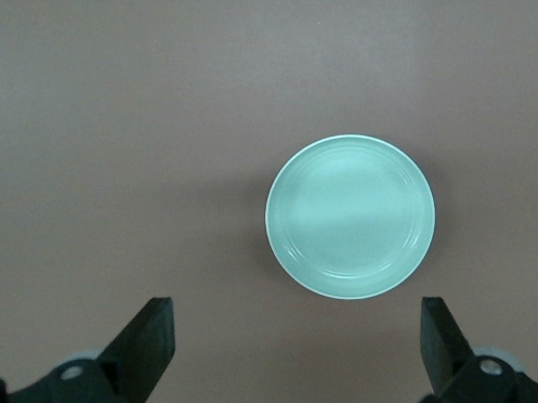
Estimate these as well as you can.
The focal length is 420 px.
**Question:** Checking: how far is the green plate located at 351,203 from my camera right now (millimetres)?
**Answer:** 505 millimetres, roughly.

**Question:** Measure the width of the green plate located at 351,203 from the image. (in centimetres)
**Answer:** I'd say 19.5 centimetres.

